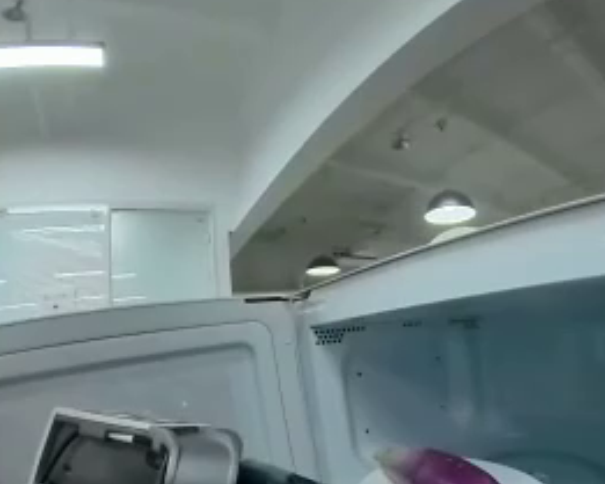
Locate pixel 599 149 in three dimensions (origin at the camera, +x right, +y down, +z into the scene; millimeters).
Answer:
(3039, -1308, 3109)

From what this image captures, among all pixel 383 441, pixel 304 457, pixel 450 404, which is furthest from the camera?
pixel 450 404

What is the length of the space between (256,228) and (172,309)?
3189 millimetres

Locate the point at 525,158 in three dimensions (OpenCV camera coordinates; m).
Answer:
(2.341, -1.101, 3.559)

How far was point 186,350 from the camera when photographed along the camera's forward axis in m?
0.297

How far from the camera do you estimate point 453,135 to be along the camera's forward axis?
350.2 cm

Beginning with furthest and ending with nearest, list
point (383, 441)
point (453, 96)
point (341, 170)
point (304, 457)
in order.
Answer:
point (341, 170)
point (453, 96)
point (383, 441)
point (304, 457)

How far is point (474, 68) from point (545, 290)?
329.4cm

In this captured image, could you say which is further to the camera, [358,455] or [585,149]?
[585,149]

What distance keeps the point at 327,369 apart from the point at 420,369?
0.142 meters

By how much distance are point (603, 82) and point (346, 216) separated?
11.119 feet

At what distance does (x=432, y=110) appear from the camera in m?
3.254

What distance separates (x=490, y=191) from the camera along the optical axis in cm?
428.9

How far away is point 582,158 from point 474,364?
4.258 m

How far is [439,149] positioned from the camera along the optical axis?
3.730 metres

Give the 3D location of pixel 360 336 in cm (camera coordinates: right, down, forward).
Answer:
(5.5, 9.3, 34.9)

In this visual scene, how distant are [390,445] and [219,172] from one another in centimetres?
355.3

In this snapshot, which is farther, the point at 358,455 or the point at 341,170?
the point at 341,170

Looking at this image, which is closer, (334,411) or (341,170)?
(334,411)

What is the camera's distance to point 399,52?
1.466 metres

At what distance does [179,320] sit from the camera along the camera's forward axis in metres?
0.301

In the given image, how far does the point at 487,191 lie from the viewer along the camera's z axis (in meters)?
4.286

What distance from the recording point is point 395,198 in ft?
14.540
